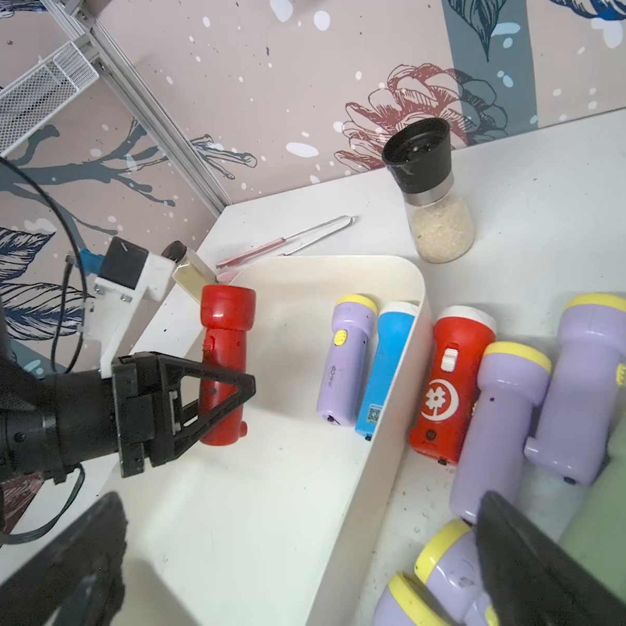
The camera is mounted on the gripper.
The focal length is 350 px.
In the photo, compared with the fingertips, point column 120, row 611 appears lower.
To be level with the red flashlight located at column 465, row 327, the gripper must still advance 0.189 m.
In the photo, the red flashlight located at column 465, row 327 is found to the right of the gripper.
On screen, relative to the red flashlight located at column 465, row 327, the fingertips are lower.
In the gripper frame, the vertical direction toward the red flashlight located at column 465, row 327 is down.
